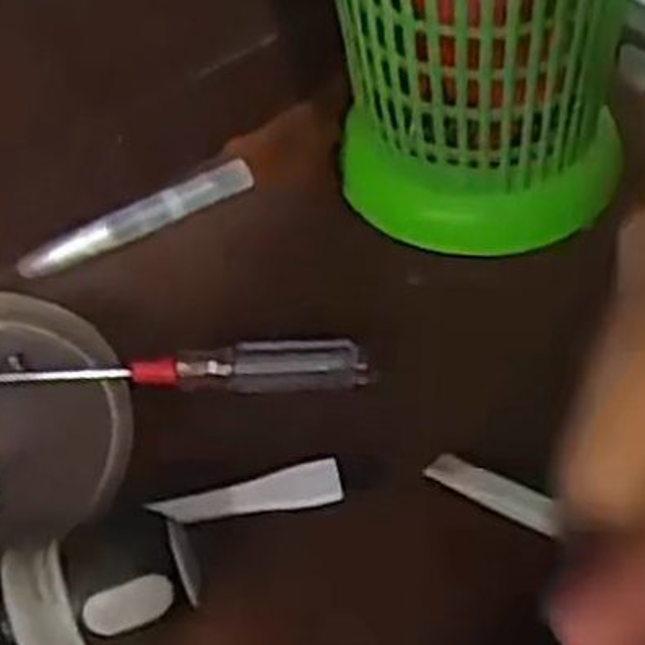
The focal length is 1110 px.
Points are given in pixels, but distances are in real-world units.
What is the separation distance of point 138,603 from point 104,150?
0.678ft

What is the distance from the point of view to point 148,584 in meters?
0.311

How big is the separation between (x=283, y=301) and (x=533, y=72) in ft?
0.421

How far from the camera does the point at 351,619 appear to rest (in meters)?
0.336

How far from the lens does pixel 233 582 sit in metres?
0.345

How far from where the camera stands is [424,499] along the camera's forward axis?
0.359 m

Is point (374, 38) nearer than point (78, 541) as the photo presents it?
No

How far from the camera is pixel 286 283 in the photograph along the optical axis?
1.419ft

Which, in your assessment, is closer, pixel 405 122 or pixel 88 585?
pixel 88 585

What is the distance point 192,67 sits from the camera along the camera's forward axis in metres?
0.452

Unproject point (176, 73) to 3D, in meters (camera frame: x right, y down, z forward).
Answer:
(-0.058, -0.100, 0.451)

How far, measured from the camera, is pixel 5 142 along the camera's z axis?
0.424m

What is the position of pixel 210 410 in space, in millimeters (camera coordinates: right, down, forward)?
(-38, 30, 389)

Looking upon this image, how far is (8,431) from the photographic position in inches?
15.48

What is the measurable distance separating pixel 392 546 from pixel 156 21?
21.9 cm

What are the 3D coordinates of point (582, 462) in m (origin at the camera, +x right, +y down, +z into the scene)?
(0.041, 0.022, 0.173)

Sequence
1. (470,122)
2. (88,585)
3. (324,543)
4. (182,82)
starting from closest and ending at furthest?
(88,585) < (324,543) < (470,122) < (182,82)

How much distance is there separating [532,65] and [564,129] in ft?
0.141

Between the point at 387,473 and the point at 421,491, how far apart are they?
0.013m

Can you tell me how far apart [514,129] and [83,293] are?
17.3 cm

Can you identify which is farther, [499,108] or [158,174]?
[158,174]

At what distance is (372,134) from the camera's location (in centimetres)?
45.2

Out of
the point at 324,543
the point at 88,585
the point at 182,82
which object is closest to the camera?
the point at 88,585
